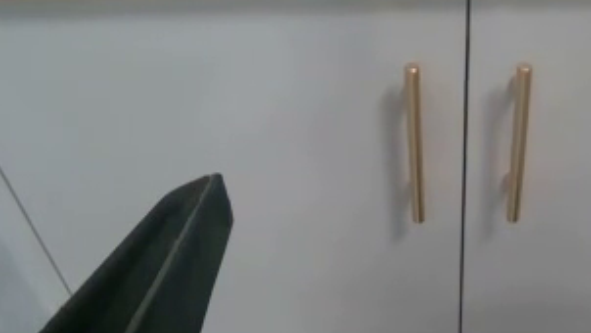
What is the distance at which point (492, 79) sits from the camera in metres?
0.466

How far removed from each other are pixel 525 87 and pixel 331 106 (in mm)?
149

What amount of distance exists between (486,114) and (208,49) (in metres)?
0.213

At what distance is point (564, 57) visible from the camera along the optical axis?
1.460 feet

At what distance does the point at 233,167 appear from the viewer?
0.559 m

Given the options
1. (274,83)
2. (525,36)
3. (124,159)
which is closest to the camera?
(525,36)

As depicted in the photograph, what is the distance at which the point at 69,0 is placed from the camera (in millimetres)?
491

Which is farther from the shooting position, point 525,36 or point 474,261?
point 474,261

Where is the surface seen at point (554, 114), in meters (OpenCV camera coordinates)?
(0.201, -0.042, 0.475)

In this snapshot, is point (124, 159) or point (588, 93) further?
point (124, 159)

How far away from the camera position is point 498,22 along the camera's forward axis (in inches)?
17.24

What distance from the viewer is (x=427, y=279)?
613mm

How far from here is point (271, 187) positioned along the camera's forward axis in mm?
567

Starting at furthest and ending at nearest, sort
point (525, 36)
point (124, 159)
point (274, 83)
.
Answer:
point (124, 159), point (274, 83), point (525, 36)

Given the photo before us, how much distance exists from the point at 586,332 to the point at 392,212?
0.880 ft

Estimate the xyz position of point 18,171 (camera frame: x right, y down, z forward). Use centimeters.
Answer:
(-23.2, 0.6, 60.3)

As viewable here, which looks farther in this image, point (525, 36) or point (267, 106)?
point (267, 106)

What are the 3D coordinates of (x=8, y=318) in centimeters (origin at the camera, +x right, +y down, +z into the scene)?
(-27.2, 14.9, 67.0)

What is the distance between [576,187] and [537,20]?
16.1 centimetres

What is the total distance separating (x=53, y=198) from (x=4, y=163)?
1.87 inches

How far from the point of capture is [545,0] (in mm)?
423

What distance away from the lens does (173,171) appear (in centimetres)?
57.3

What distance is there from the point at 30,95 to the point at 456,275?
1.296 feet
